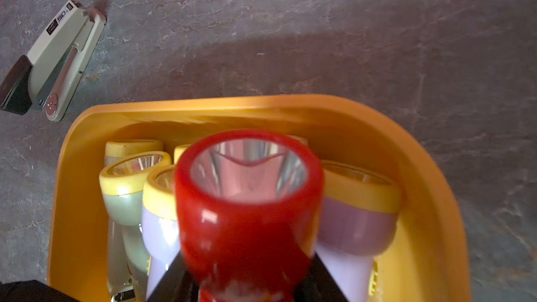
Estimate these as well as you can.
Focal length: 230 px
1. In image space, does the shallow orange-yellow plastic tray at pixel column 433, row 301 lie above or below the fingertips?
Below
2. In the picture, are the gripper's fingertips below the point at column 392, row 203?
Yes
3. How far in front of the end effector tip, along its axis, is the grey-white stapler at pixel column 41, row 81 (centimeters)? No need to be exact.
About 20 cm
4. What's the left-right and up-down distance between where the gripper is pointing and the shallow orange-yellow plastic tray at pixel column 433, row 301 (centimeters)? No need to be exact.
Right 7 cm, then down 1 cm
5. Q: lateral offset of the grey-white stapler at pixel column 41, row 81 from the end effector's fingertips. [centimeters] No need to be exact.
Left 24 cm
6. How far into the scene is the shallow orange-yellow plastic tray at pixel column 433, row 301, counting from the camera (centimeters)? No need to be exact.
About 8 cm
